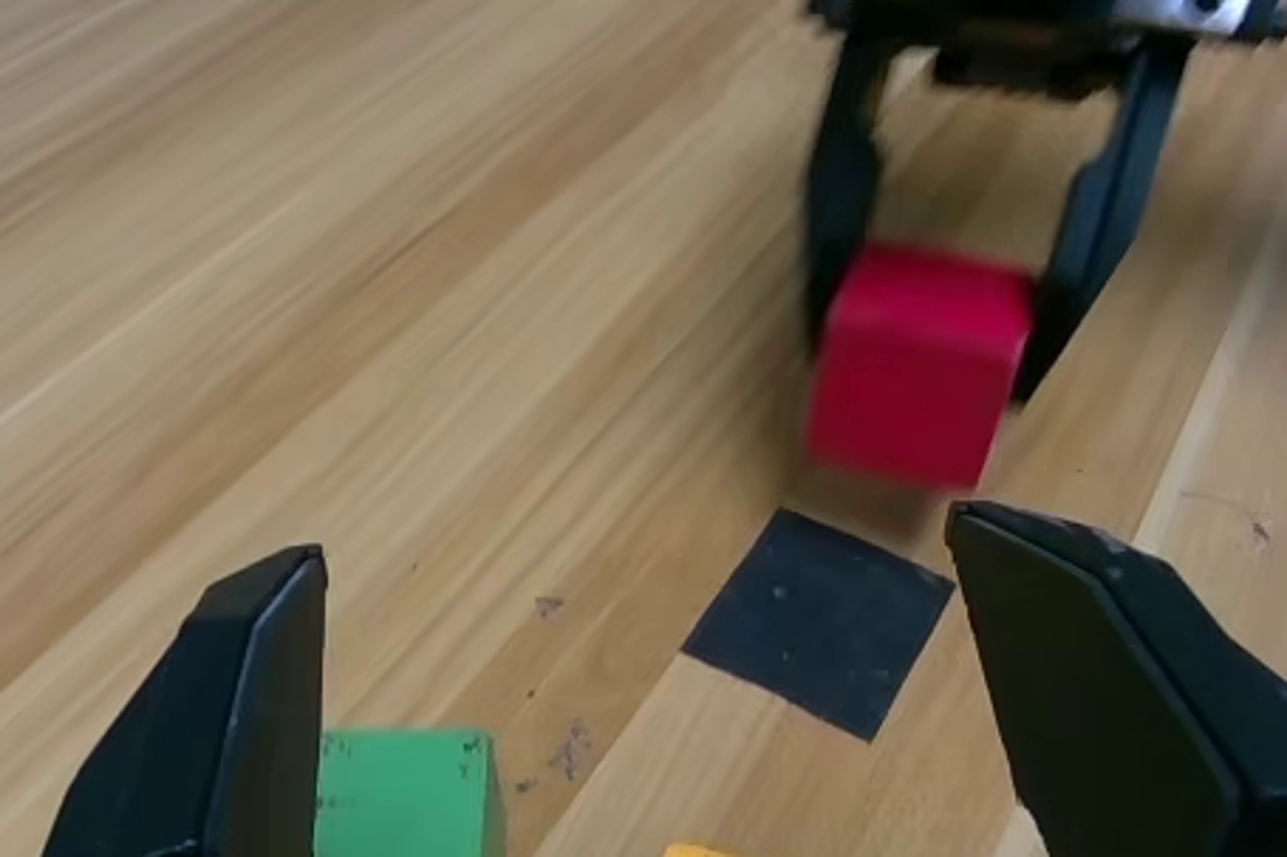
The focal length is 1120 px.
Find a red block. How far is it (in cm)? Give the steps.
Position in the image: (929, 329)
Edges: (893, 476), (944, 255)
Apparent size = sqrt((944 - 893)^2 + (476 - 255)^2) = 227 px
Physical size ≈ 5.1 cm
Depth = focal length * physical size / apparent size = 1120 * 5.1 / 227 = 25.2 cm
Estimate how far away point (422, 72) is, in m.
0.462
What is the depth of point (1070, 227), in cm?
23.7
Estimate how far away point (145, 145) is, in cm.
43.7
